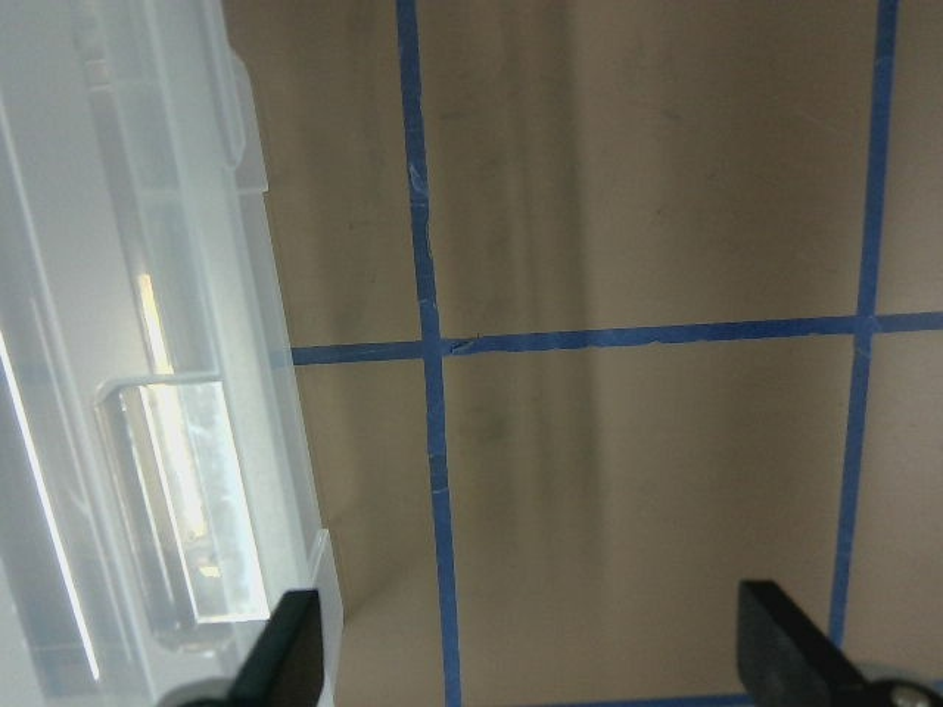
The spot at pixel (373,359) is 0.0 cm above the work surface.
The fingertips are 22.1 cm off the work surface.
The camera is 36.2 cm above the work surface.
